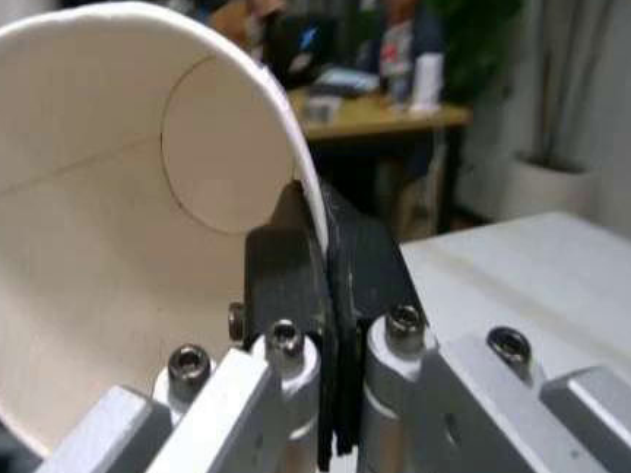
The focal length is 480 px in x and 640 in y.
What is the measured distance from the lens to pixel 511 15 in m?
2.581

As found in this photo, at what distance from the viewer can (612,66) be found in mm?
2428

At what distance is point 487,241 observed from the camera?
826 millimetres

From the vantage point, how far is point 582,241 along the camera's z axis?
2.843ft

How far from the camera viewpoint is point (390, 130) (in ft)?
5.402

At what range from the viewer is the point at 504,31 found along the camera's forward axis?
283.2 centimetres

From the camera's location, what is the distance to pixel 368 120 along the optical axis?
62.75 inches

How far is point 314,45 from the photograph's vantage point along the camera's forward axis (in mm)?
1969

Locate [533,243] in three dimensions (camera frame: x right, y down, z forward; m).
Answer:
(0.363, 0.007, 0.839)

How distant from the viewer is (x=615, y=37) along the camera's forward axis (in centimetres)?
240.0
